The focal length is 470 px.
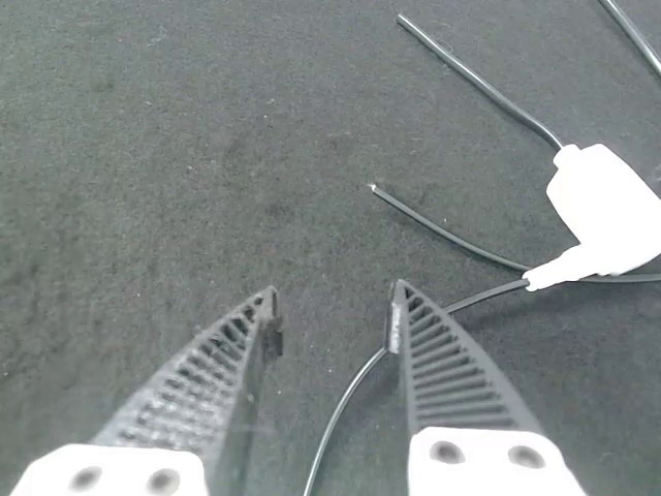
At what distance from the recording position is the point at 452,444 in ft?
0.26

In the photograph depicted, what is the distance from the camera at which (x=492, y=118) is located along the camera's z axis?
0.23m

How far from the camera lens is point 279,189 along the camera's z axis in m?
0.22

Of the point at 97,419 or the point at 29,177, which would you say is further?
the point at 29,177

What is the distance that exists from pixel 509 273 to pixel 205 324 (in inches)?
5.02

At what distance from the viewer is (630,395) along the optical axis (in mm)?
171

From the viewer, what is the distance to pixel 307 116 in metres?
0.24

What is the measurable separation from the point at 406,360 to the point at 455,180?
0.13m

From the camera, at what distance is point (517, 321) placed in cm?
18.5

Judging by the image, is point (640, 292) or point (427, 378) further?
point (640, 292)

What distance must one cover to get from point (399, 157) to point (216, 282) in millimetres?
104

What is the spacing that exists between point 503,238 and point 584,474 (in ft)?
0.30

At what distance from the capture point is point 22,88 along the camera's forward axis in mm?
262

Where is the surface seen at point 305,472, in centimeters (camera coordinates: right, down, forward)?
(-0.7, 8.1, 16.4)

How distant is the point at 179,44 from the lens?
27.2 cm

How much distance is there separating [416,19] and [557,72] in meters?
0.08

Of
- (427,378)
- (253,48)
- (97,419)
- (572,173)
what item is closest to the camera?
(427,378)

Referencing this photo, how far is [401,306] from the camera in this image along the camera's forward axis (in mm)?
125

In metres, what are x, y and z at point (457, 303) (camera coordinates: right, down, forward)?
(0.053, 0.024, 0.187)

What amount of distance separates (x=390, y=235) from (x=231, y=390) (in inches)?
4.95

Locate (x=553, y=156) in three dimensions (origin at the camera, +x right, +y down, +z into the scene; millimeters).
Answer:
(108, -40, 223)

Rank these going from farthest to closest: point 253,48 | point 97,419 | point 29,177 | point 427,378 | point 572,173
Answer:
point 253,48, point 29,177, point 572,173, point 97,419, point 427,378

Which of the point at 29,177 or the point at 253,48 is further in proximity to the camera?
the point at 253,48
